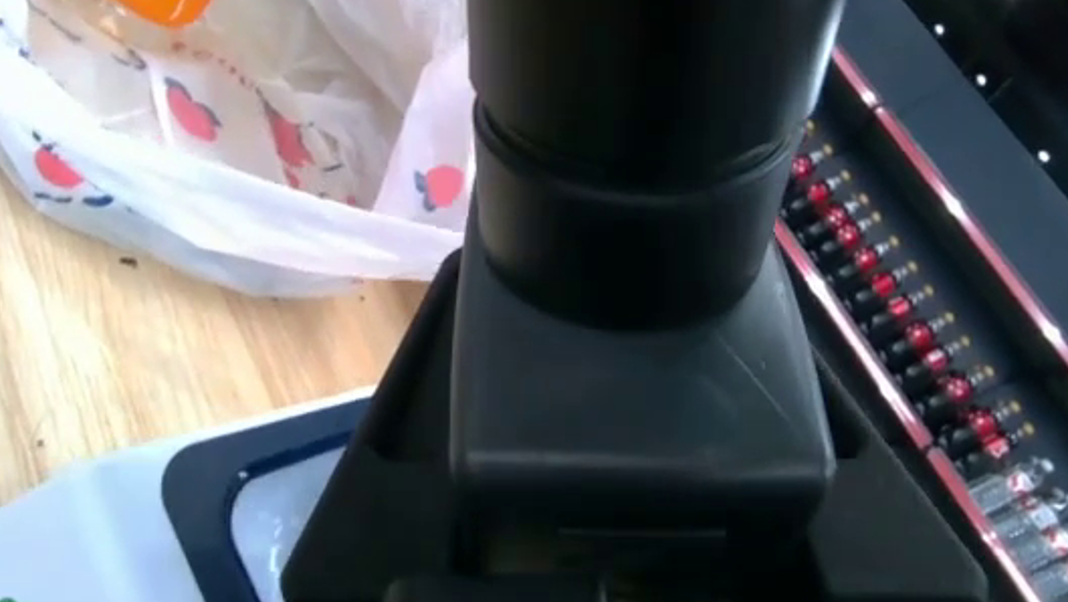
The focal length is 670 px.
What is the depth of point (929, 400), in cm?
172.0
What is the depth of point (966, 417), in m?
1.691
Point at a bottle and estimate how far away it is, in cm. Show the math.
Pixel: (1004, 487)
Edges: (976, 501), (1050, 464)
Span in the image = √((1050 - 976)² + (501 - 464)²) = 83 px
Physical span ≈ 20.1 cm
Distance from the camera = focal length × physical span / span in the image = 670 × 20.1 / 83 = 162.3 cm
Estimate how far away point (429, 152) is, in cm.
37.0
